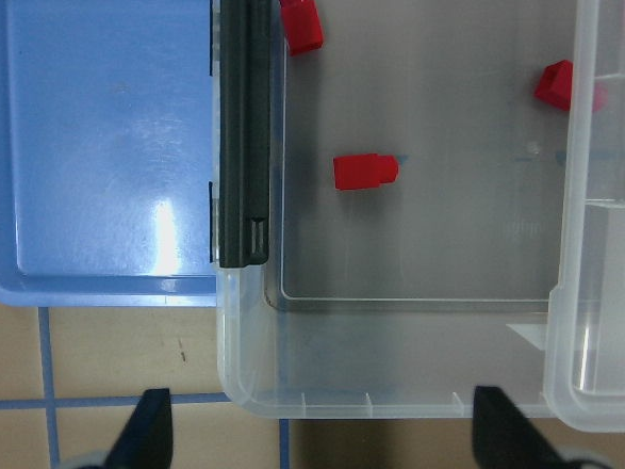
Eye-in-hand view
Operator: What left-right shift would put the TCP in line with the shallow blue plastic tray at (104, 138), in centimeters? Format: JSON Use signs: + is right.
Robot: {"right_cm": -18.9}
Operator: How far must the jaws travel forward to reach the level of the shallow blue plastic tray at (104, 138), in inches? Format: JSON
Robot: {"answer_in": 13.0}
